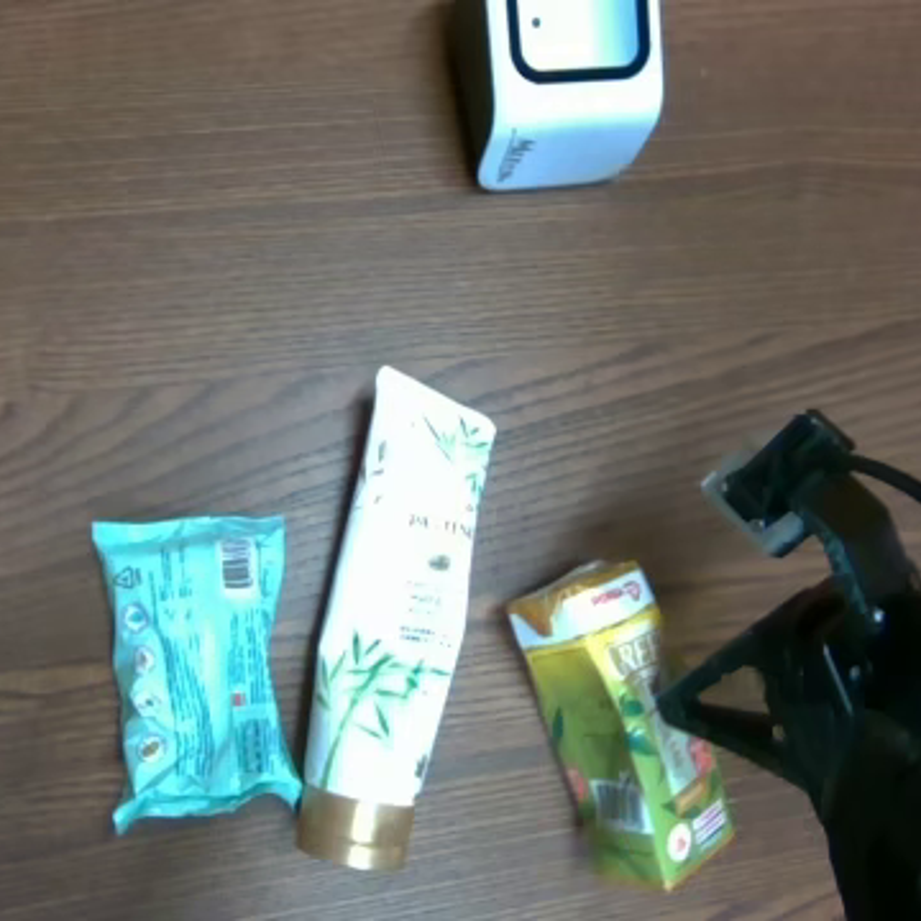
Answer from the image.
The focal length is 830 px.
(1) If the white tube @ column 392, row 622 were nudged slightly to the right in the image, would the gap between it and the pale green packet @ column 195, row 566 in the photo shrink?
Solution: no
(2) Which way should the pale green packet @ column 195, row 566 slide to get farther from the centre of the photo, right or left?
Solution: left
